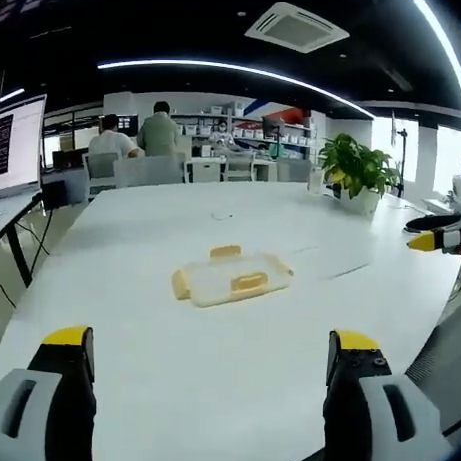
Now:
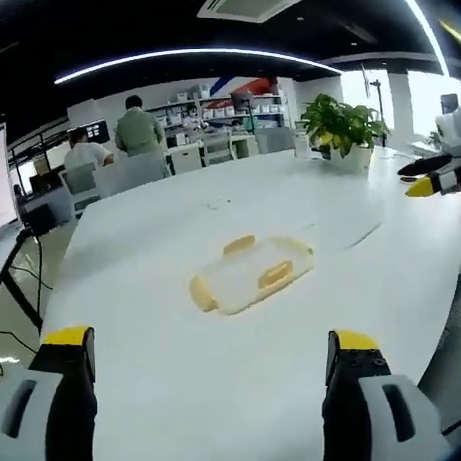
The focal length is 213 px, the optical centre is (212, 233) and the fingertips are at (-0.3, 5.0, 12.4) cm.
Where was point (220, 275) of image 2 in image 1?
[200, 273]
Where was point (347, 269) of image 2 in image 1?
[322, 295]
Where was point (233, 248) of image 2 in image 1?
[219, 253]
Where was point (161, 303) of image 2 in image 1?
[143, 285]
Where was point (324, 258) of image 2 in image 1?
[304, 281]
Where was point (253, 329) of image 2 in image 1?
[217, 323]
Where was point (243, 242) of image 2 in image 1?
[229, 250]
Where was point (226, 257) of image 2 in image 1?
[212, 260]
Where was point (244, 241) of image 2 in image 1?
[230, 249]
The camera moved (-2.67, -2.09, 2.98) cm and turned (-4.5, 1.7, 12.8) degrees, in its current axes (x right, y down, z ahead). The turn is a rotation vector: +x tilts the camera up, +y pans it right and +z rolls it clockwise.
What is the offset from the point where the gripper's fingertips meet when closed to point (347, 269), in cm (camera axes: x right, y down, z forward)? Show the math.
Same point in image 1: (322, 295)
Lens distortion: too large to triangulate
Depth by eye ≈ 27.9 cm
Right of the camera ≈ 21.1 cm
Down from the camera ≈ 5.6 cm
Offset = (right, down, depth) - fingertips = (21.1, 5.6, 27.9) - (-0.3, 5.0, 12.4) = (21.4, 0.6, 15.5) cm
Between the fingers? no
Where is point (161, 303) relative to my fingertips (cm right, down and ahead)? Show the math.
Same point in image 1: (143, 285)
Lens distortion: small
Without the rotation = (143, 285) rotated by (4.5, -1.7, -12.8) degrees = (149, 283)
Shift in y = 283 - 303 = -20 px
Pixels from centre = 283 - 233 = 50 px
Depth = (focal length · move down - pixels from centre · move ahead) / shift = (213 · (-2.09) - 50 · 2.98) / (-20) = (-445.17 - 149) / (-20) = -594.17 / (-20) = 29.7 cm
Right of the camera ≈ -7.5 cm
Down from the camera ≈ 10.4 cm
Offset = (right, down, depth) - fingertips = (-7.5, 10.4, 29.7) - (-0.3, 5.0, 12.4) = (-7.2, 5.4, 17.3) cm
Between the fingers? no
